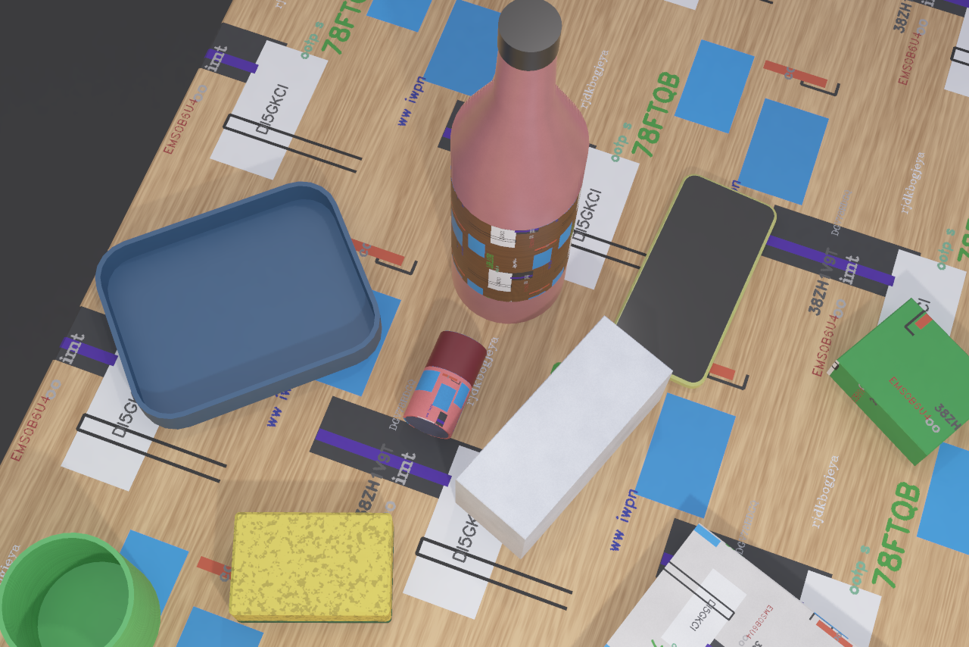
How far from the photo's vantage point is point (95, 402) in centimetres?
90.5

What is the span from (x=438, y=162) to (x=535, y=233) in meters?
0.193

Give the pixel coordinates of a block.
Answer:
[562,436]

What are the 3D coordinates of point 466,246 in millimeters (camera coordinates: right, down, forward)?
(-11, -46, 842)

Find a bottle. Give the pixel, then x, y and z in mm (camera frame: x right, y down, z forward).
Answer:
(516,174), at (17, -78, 741)

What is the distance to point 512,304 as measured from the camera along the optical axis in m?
0.897

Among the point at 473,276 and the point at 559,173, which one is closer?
the point at 559,173

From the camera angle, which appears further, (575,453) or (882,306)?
(882,306)

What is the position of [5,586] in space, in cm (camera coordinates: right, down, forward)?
(-26.9, 14.8, 78.9)

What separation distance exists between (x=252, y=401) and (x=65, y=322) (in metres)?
0.848

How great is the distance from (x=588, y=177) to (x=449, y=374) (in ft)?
0.602

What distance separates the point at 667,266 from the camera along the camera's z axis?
937 mm

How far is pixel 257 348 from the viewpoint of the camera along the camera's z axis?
0.917 m

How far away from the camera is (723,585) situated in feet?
2.763

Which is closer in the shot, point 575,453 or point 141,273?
point 575,453

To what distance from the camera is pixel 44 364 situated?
1655 millimetres

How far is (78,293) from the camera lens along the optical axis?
1.687 meters

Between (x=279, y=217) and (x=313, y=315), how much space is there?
75 millimetres

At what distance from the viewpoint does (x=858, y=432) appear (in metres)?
0.908
